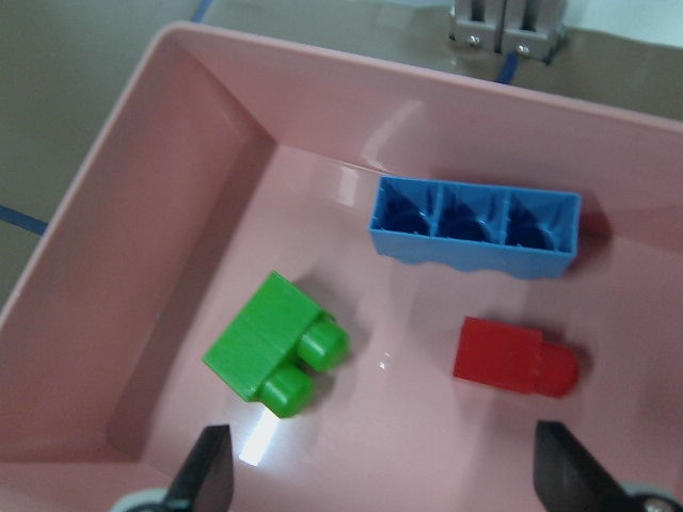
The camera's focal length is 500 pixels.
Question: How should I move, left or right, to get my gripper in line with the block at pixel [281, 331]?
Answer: left

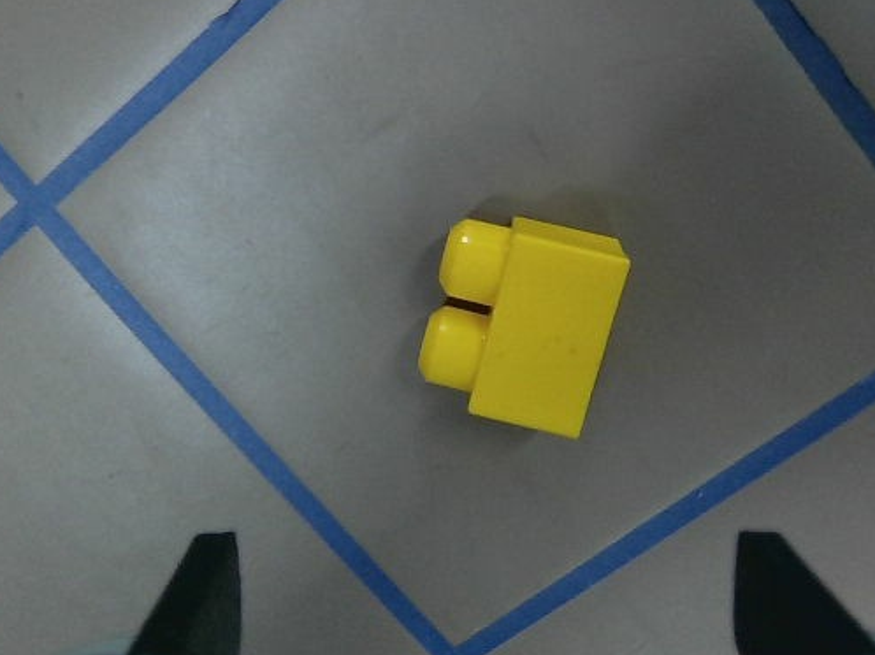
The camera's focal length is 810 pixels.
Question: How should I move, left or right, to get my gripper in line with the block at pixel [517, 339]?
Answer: right

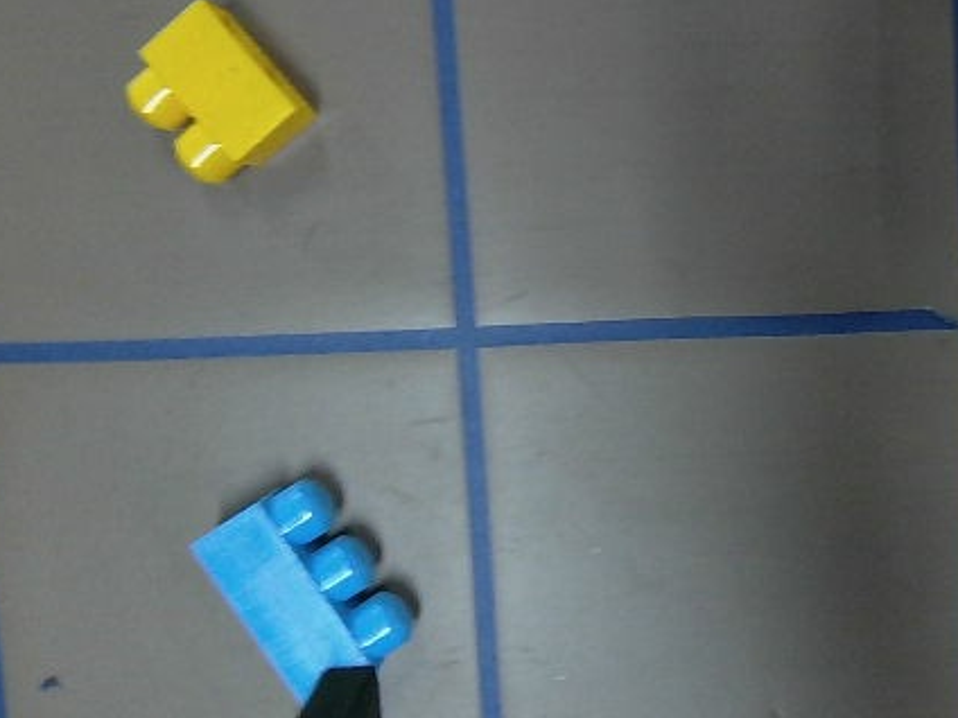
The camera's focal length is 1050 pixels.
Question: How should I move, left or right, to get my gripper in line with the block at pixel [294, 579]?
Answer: left

